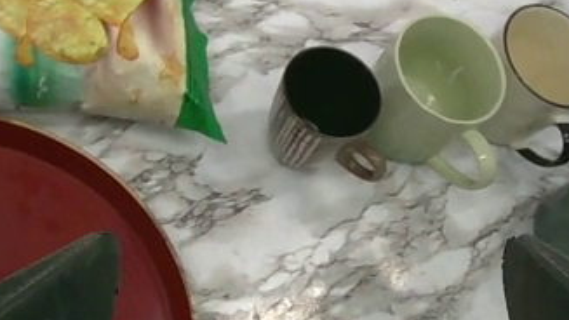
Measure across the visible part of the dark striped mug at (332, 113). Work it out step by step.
Physical span ≈ 7.1 cm
Opposite edges: (270, 113), (378, 113)
Span in pixels = 378 - 270 = 108 px
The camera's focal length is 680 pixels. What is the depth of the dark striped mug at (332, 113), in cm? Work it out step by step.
Depth = focal length * physical span / span in pixels = 680 * 7.1 / 108 = 44.7 cm
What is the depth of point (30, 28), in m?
0.385
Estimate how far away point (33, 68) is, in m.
0.393
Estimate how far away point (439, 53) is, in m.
0.521
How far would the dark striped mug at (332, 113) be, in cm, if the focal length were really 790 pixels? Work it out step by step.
Depth = focal length * physical span / span in pixels = 790 * 7.1 / 108 = 51.9 cm
